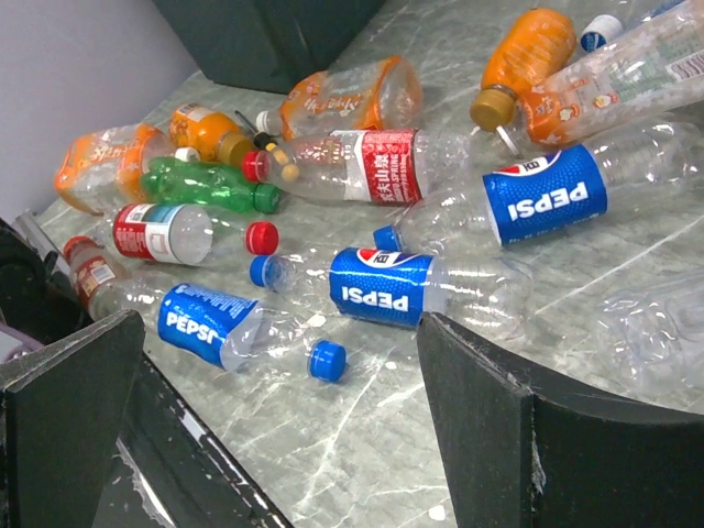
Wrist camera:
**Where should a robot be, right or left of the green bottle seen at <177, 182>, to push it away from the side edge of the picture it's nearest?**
Left.

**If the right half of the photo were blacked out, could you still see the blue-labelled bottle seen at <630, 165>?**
No.

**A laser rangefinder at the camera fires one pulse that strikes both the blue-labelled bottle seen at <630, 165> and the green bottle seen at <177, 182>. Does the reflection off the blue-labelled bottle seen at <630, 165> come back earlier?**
Yes.

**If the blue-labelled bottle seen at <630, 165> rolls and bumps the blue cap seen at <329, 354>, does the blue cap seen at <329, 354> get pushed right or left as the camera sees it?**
Left.

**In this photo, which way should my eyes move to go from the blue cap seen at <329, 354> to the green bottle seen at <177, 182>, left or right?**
Left.

